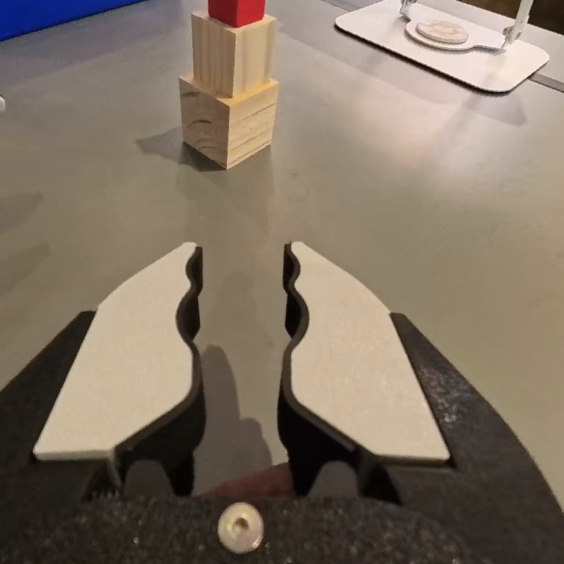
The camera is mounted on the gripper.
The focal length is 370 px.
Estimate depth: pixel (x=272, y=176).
About 27.6 cm
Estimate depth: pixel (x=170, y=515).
About 5.0 cm
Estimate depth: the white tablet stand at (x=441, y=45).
About 44.1 cm
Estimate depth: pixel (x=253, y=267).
About 22.3 cm
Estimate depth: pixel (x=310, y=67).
About 38.8 cm
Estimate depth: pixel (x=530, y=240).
About 27.5 cm
